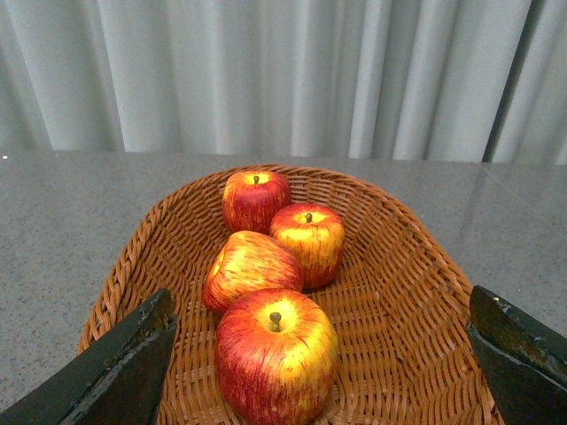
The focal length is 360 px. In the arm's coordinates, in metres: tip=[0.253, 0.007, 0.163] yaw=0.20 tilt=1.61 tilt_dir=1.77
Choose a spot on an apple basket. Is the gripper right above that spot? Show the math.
Apple basket: at (394, 303)
Where the gripper would land: below the image
Gap right in the image ≈ 0.086 m
Gap up in the image ≈ 0.139 m
Image right, in the arm's axes = (cos(yaw), sin(yaw)) = (cos(0.20), sin(0.20)) = (0.980, 0.199)
Image up, in the arm's axes = (-sin(yaw), cos(yaw)) = (-0.199, 0.980)
Move = gap right × image right + gap up × image up = 0.086 × (0.980, 0.199) + 0.139 × (-0.199, 0.980) = (0.057, 0.153) m
New position = tip + move = (0.253, 0.007) + (0.057, 0.153) = (0.310, 0.160) m
Length of the move = √(0.057² + 0.153²) = 0.163 m
Lined up (within 0.02 m)? 0.163 ≥ 0.02, so no
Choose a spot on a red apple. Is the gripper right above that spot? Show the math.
Red apple: at (254, 195)
Where the gripper would land: below the image
Gap right in the image ≈ -0.031 m
Gap up in the image ≈ 0.218 m
Image right, in the arm's axes = (cos(yaw), sin(yaw)) = (cos(0.20), sin(0.20)) = (0.980, 0.199)
Image up, in the arm's axes = (-sin(yaw), cos(yaw)) = (-0.199, 0.980)
Move = gap right × image right + gap up × image up = -0.031 × (0.980, 0.199) + 0.218 × (-0.199, 0.980) = (-0.074, 0.207) m
New position = tip + move = (0.253, 0.007) + (-0.074, 0.207) = (0.179, 0.214) m
Length of the move = √((-0.074)² + 0.207²) = 0.220 m
Lined up (within 0.02 m)? 0.220 ≥ 0.02, so no
